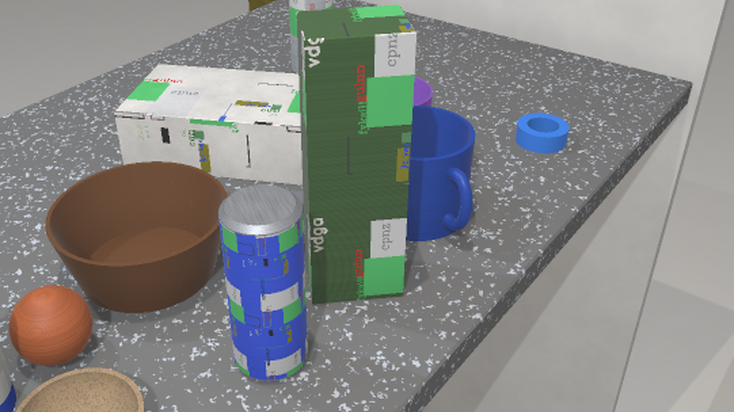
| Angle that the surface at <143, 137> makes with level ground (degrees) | 90 |
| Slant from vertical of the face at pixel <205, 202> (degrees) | 15 |
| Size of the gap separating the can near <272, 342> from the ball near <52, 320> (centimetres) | 10.1 |
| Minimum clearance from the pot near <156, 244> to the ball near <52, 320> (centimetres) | 1.5 |
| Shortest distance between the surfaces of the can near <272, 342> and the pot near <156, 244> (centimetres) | 5.1 |
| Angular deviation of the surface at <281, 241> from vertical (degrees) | 0 |
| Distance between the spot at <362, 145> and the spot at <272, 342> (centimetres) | 14.5 |
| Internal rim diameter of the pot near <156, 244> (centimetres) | 13.7 |
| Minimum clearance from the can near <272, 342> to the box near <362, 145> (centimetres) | 3.5 |
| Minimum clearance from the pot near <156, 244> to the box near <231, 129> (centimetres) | 7.2 |
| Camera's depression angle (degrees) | 35 |
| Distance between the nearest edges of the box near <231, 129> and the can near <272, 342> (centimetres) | 19.6 |
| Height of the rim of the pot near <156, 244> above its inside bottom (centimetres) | 5.8 |
